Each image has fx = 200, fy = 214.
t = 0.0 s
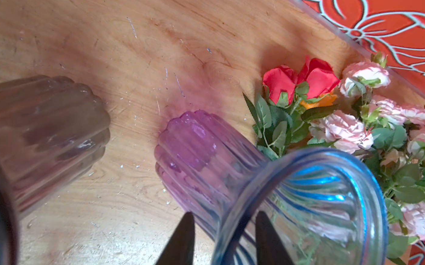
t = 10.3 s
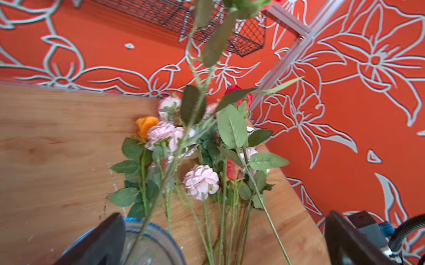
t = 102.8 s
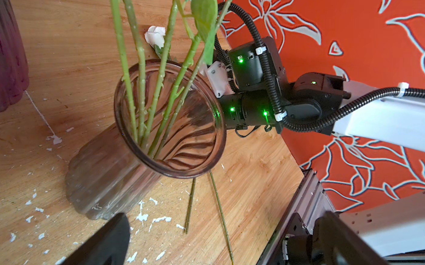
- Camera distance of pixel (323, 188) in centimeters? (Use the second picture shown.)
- The camera sees pixel (323, 188) at a depth of 73.3 cm.
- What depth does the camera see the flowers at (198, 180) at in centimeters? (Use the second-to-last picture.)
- The flowers at (198, 180) have a depth from the camera of 45.7 cm.
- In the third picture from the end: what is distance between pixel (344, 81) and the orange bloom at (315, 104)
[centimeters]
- In the real scene, pixel (344, 81) and the orange bloom at (315, 104) are separated by 11.5 cm, point to point.
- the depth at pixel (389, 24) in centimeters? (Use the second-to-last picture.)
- Looking through the camera, pixel (389, 24) is about 55.5 cm away.
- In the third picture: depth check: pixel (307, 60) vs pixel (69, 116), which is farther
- Between pixel (307, 60) and pixel (69, 116), the greater distance from the camera belongs to pixel (307, 60).
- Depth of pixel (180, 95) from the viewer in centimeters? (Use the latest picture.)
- Pixel (180, 95) appears at a camera distance of 20.0 cm.
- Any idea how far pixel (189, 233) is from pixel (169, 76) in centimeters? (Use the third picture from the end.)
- Pixel (169, 76) lies at a distance from pixel (189, 233) of about 22.0 cm.
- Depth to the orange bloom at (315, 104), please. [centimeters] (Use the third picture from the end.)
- The depth of the orange bloom at (315, 104) is 30.2 cm.
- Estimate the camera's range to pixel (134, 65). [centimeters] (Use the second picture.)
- Looking through the camera, pixel (134, 65) is about 55.0 cm away.
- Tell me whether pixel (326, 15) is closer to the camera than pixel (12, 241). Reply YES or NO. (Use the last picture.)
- NO
